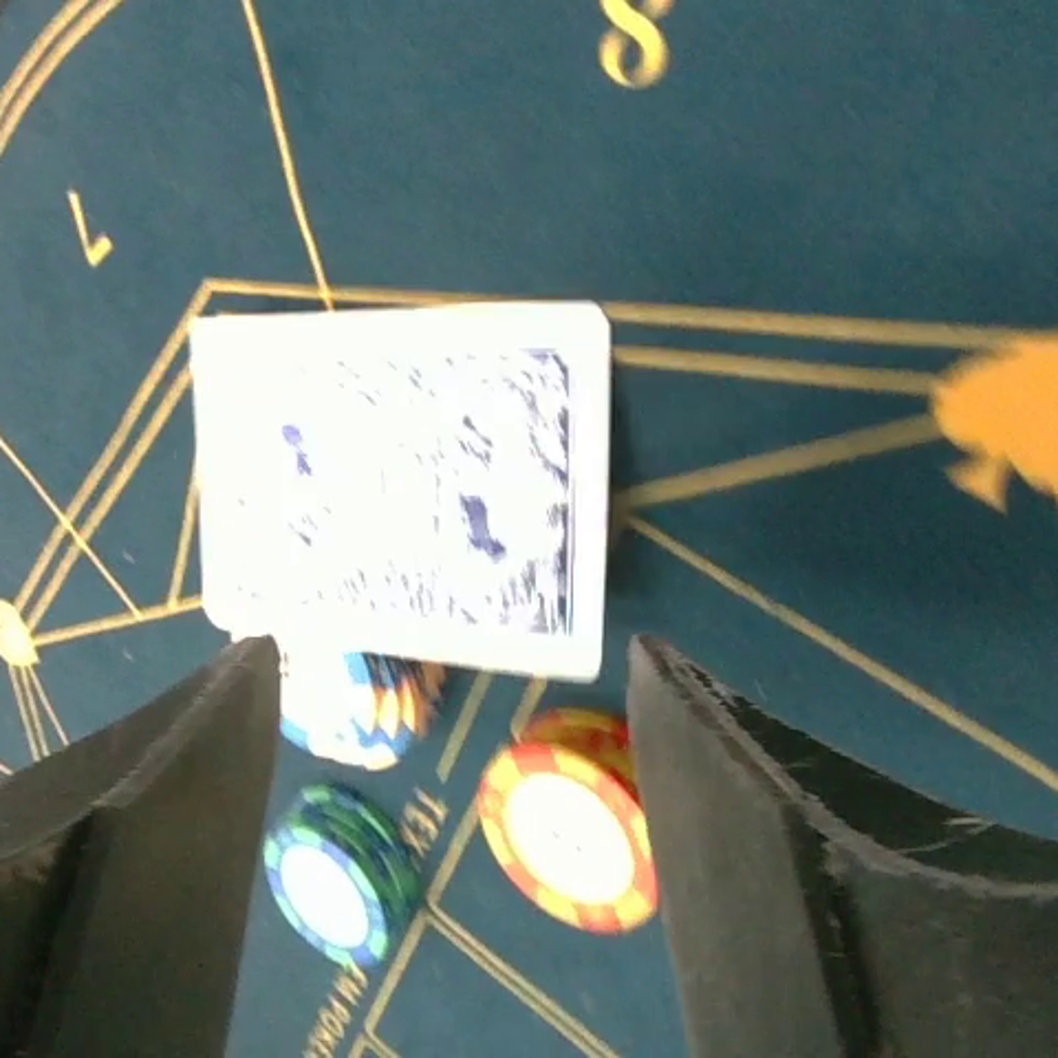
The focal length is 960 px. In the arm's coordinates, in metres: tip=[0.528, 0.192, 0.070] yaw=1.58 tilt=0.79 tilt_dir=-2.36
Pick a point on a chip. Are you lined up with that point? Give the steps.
Chip: at (362, 710)
Spot straight below the gripper: (541, 651)
Gap right in the picture ≈ -0.040 m
Gap up in the picture ≈ -0.022 m
Picture right, in the arm's axes = (cos(yaw), sin(yaw)) = (cos(1.58), sin(1.58)) = (-0.009, 1.000)
Picture up, in the arm's axes = (-sin(yaw), cos(yaw)) = (-1.000, -0.009)
Move = gap right * picture right + gap up * picture up = -0.040 * (-0.009, 1.000) + (-0.022) * (-1.000, -0.009) = (0.022, -0.040) m
New position = tip + move = (0.528, 0.192) + (0.022, -0.040) = (0.550, 0.152) m
Length of the move = sqrt(0.022^2 + (-0.040)^2) = 0.046 m
Lined up (within 0.02 m)? 0.046 >= 0.02, so no
